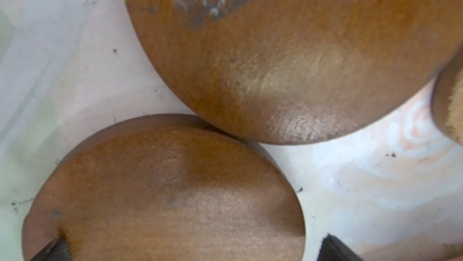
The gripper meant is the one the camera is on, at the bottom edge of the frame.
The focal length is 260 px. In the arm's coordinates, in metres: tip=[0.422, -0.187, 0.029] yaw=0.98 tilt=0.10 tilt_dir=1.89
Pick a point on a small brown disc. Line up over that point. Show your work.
Small brown disc: at (175, 211)
Where the gripper would land: (196, 239)
Error right in the picture: about -0.008 m
Error up in the picture: about 0.013 m
Picture right, in the arm's axes = (cos(yaw), sin(yaw)) = (cos(0.98), sin(0.98)) = (0.557, 0.830)
Picture up, in the arm's axes = (-sin(yaw), cos(yaw)) = (-0.830, 0.557)
Move = error right * picture right + error up * picture up = -0.008 * (0.557, 0.830) + 0.013 * (-0.830, 0.557) = (-0.015, 0.001) m
Target = tip + move = (0.422, -0.187) + (-0.015, 0.001) = (0.407, -0.186) m
Length of the move = sqrt((-0.015)^2 + 0.001^2) = 0.015 m
Lined up before moving (within 0.02 m)? 0.015 < 0.02, so yes
